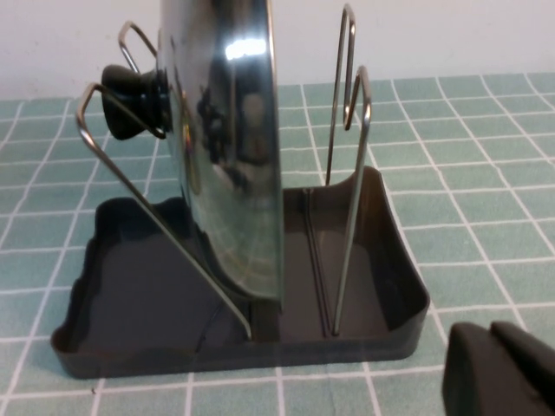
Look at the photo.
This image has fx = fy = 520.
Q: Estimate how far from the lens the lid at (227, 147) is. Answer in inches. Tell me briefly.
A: Along the camera's viewing axis, the lid at (227, 147) is 7.5 inches out.
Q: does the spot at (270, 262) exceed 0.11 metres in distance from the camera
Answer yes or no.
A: Yes
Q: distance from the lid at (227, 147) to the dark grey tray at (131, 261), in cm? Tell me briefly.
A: Straight-line distance, the lid at (227, 147) to the dark grey tray at (131, 261): 21.5 centimetres.
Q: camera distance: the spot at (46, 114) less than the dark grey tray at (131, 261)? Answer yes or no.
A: No
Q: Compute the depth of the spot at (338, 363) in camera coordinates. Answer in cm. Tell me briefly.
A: In camera coordinates, the spot at (338, 363) has a depth of 31.5 centimetres.
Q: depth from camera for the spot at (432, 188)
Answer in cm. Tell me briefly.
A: From the lens, the spot at (432, 188) is about 45.8 centimetres away.
